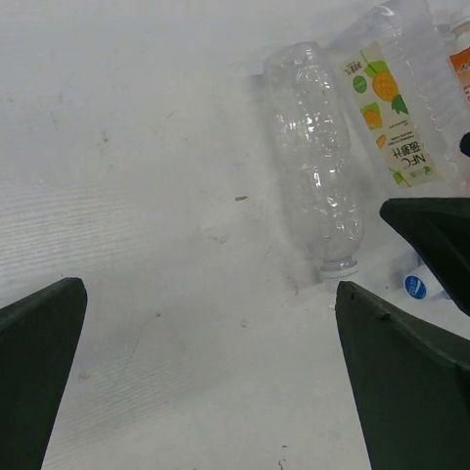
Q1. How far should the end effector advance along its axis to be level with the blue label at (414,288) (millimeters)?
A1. About 148 millimeters

